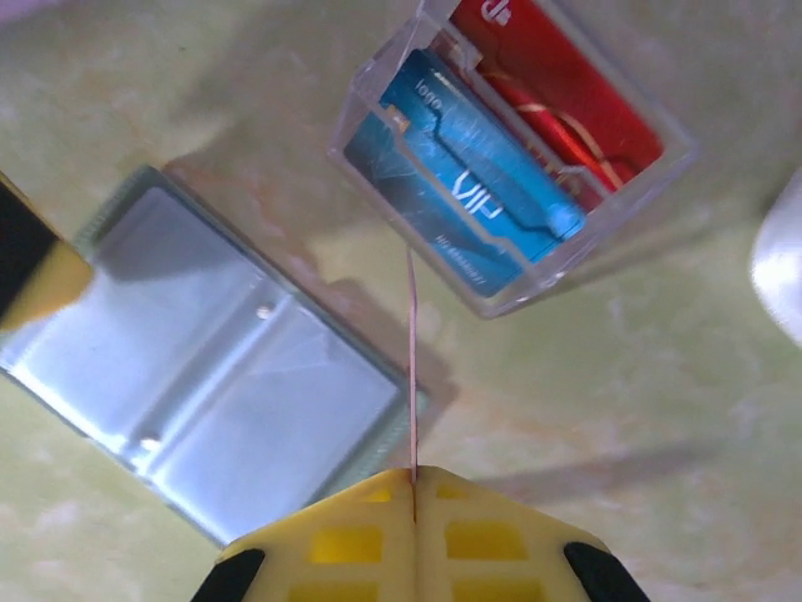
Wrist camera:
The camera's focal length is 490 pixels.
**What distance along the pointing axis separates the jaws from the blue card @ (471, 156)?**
0.118m

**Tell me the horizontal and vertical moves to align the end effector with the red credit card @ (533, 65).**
right: 0.044m / up: 0.076m

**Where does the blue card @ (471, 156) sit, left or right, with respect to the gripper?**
right

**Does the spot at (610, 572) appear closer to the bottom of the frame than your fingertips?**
yes

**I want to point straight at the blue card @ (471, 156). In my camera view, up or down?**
up

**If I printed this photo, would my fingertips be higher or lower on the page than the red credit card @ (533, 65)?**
lower

